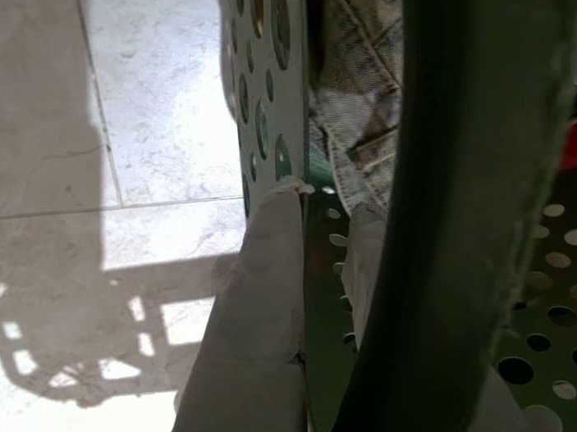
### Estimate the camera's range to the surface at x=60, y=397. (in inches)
25.0

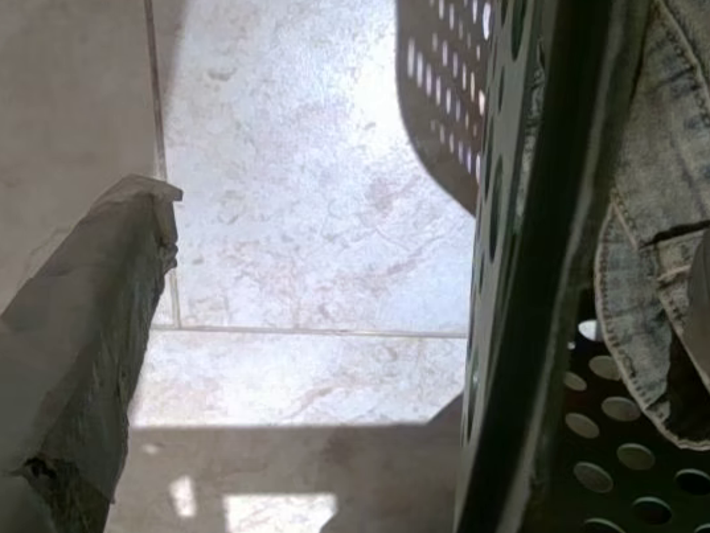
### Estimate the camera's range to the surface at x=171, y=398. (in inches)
20.7

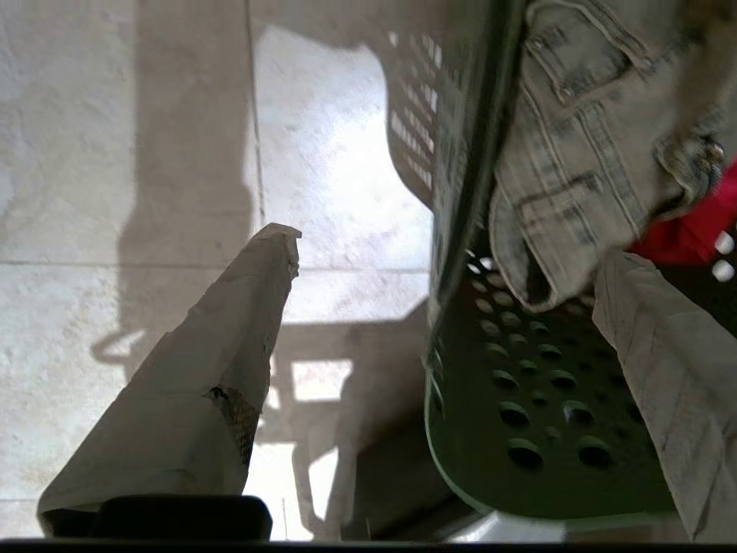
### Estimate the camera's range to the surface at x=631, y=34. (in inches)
8.6

